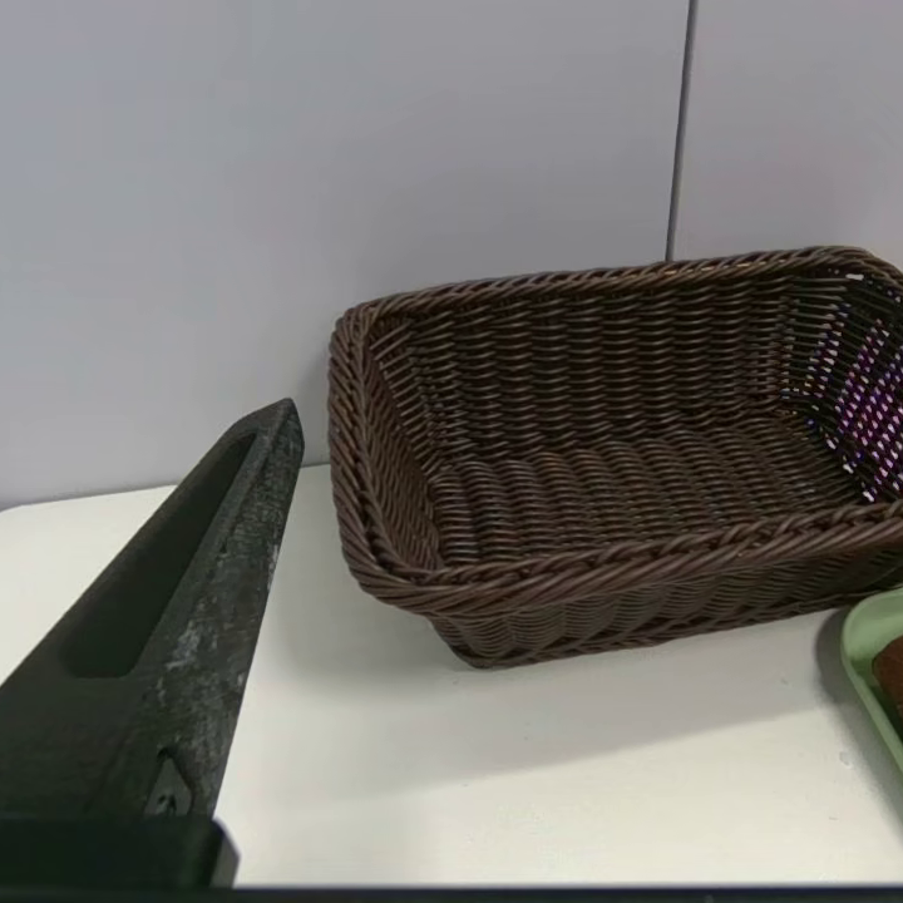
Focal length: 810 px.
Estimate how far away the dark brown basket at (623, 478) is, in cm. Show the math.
Physical size ≈ 19.0 cm
Edges: (675, 263), (729, 628)
Apparent size = sqrt((729 - 675)^2 + (628 - 263)^2) = 369 px
Depth = focal length * physical size / apparent size = 810 * 19.0 / 369 = 41.7 cm
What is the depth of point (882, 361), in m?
0.430
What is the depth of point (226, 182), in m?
0.368
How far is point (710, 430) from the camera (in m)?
0.478
